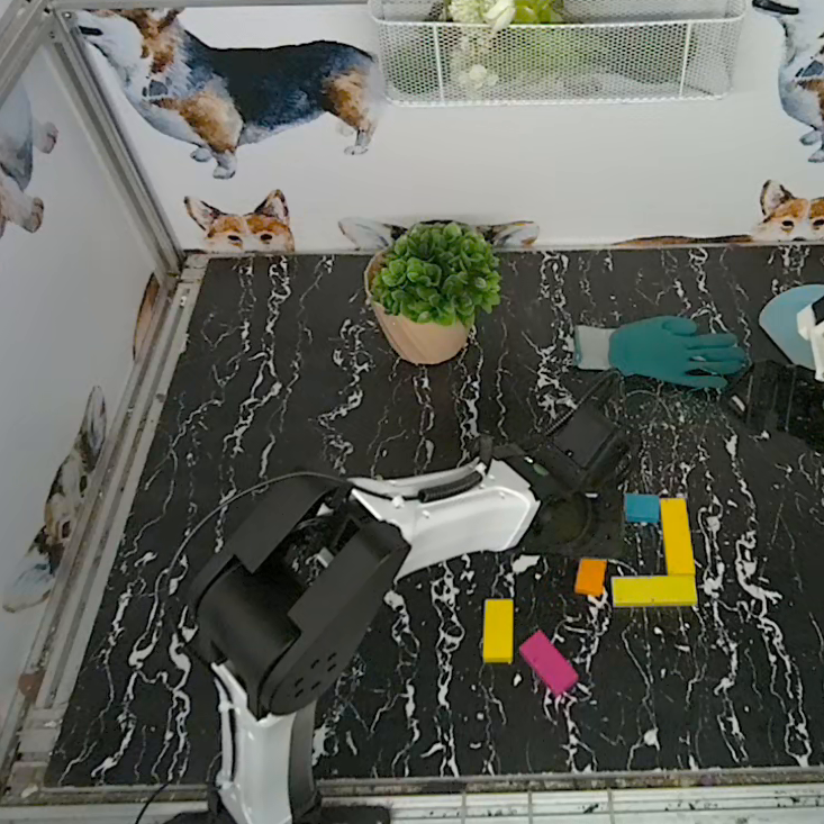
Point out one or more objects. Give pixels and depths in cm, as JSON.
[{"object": "magenta block", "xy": [545, 658], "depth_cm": 86.0}, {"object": "small yellow block", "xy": [497, 614], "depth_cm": 88.6}, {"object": "teal rubber glove", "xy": [676, 347], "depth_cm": 111.4}, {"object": "white wire basket", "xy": [628, 29], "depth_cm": 86.0}, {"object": "green potted plant", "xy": [427, 284], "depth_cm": 97.7}, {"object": "fern and white flower", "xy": [504, 3], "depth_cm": 83.1}]
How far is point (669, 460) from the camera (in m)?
1.018
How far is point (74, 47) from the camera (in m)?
0.983
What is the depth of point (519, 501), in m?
0.652
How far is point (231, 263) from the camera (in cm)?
123.4
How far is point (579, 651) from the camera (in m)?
0.870
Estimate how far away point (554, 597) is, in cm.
90.3
